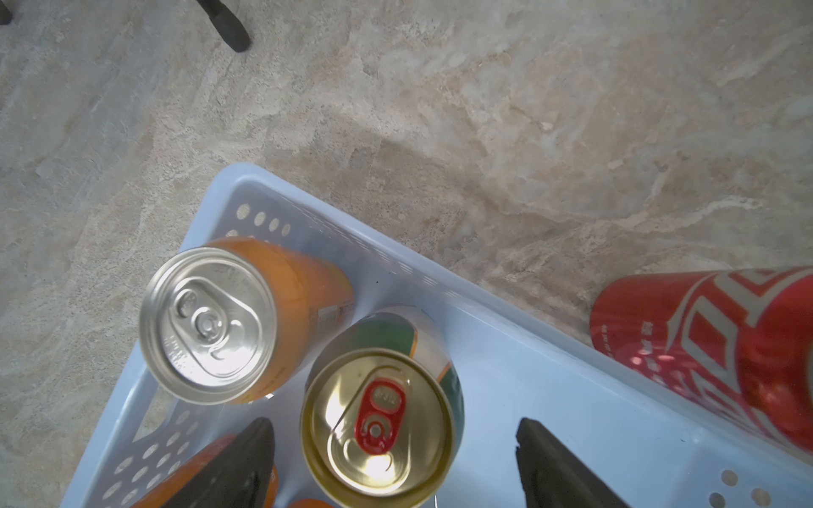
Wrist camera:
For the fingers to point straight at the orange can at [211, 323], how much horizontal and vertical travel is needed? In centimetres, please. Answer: left by 6.9 and up by 2.3
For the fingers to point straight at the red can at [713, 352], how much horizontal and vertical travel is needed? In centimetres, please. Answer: right by 12.8 and up by 0.9
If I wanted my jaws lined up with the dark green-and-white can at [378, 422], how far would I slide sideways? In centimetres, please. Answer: left by 0.6
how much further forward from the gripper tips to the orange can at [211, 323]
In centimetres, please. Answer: 2.4
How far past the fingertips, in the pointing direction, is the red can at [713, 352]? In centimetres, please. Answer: 2.7
